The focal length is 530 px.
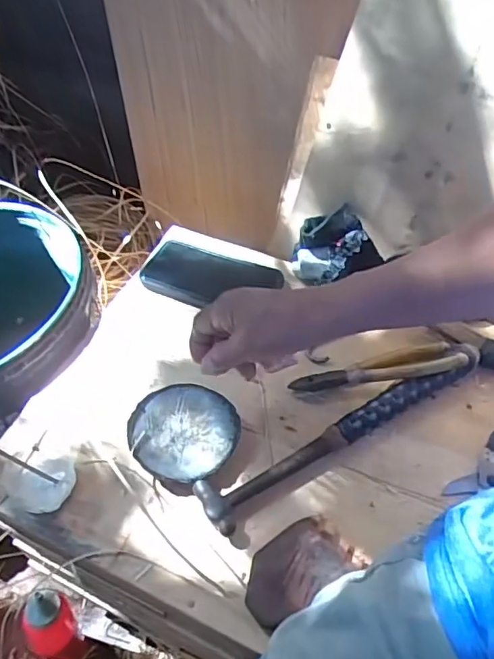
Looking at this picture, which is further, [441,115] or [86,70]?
[86,70]

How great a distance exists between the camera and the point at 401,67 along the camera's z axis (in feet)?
1.784

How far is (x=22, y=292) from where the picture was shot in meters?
0.781

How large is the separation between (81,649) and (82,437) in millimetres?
349

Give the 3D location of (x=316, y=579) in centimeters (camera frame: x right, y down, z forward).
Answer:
(5.4, 19.5, 41.3)

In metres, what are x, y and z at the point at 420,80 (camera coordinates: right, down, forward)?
(0.178, -0.257, 0.545)

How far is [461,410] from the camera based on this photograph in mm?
514

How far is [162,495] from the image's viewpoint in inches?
18.30

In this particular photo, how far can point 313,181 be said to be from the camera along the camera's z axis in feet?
1.993

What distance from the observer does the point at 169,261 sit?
61.3 cm

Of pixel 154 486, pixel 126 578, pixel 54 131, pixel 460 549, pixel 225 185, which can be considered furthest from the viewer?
pixel 54 131

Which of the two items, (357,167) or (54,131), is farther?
(54,131)

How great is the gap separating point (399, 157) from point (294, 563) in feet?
1.379

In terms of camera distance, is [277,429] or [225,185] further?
[225,185]

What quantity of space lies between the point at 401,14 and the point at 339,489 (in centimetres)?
45.8

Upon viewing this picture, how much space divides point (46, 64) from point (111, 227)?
28.9 centimetres

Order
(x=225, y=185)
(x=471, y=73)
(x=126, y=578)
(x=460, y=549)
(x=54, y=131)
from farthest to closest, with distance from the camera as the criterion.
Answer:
(x=54, y=131), (x=225, y=185), (x=471, y=73), (x=126, y=578), (x=460, y=549)

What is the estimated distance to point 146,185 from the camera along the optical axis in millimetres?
853

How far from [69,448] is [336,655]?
286 millimetres

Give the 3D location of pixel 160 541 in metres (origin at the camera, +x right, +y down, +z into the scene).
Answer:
(-0.072, 0.177, 0.442)

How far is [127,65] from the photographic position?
2.432 feet

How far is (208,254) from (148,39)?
322 mm

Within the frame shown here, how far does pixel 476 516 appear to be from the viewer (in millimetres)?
334
